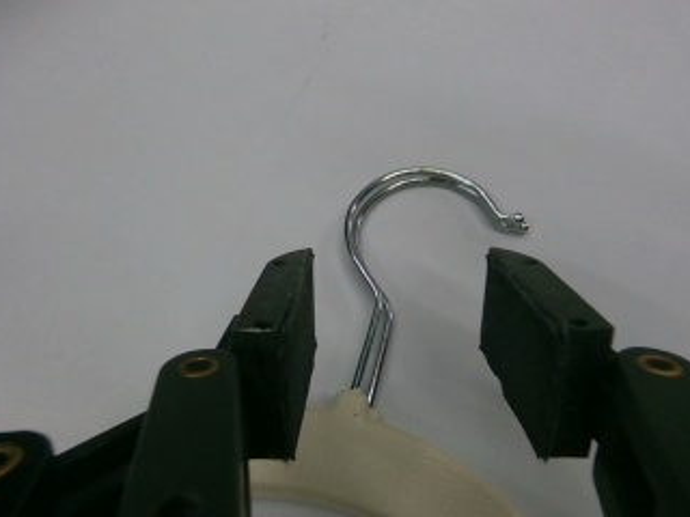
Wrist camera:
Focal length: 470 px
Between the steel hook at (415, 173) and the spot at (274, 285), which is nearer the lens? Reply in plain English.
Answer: Looking at the spot at (274, 285) and the steel hook at (415, 173), what sits nearer the lens is the spot at (274, 285).
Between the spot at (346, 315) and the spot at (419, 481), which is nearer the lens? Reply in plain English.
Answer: Looking at the spot at (419, 481) and the spot at (346, 315), what sits nearer the lens is the spot at (419, 481).
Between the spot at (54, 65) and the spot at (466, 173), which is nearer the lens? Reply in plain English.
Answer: Looking at the spot at (466, 173) and the spot at (54, 65), what sits nearer the lens is the spot at (466, 173).
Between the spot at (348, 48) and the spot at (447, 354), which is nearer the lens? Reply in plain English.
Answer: Looking at the spot at (447, 354) and the spot at (348, 48), what sits nearer the lens is the spot at (447, 354).
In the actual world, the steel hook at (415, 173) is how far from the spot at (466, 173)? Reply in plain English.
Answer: distance from the steel hook at (415, 173) to the spot at (466, 173) is roughly 1.7 centimeters
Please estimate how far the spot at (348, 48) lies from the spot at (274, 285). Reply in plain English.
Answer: The spot at (274, 285) lies at a distance from the spot at (348, 48) of about 14.1 centimeters.
